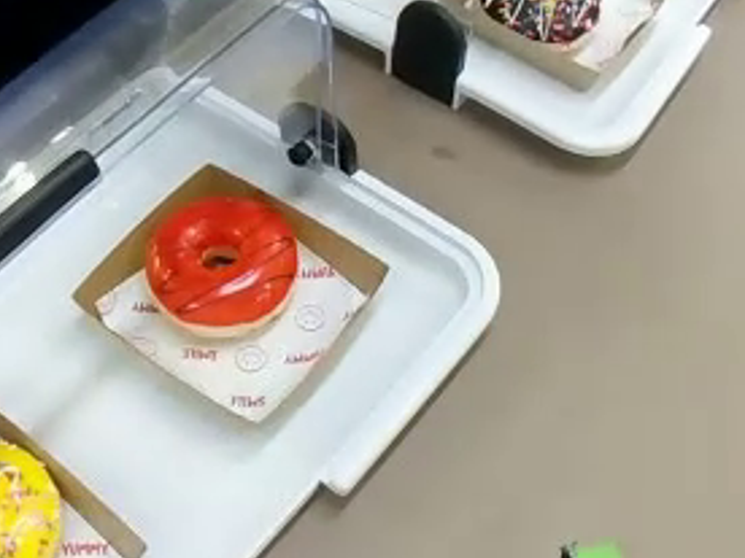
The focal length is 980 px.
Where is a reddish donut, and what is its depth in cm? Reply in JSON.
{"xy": [219, 257], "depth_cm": 58.0}
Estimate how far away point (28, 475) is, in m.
0.508
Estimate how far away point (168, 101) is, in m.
0.446
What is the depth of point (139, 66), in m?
0.452
